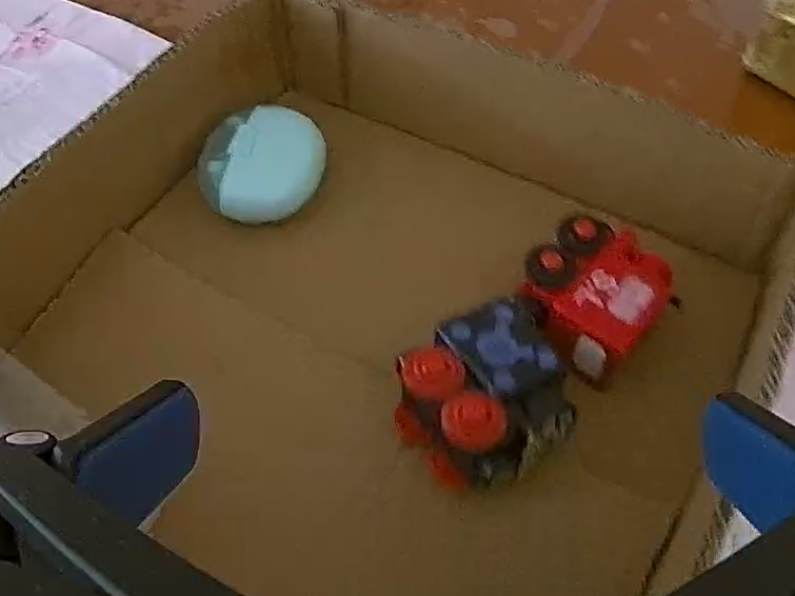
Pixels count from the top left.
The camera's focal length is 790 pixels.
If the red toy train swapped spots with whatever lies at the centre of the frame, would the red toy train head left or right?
left

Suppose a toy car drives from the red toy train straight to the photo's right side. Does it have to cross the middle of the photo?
no

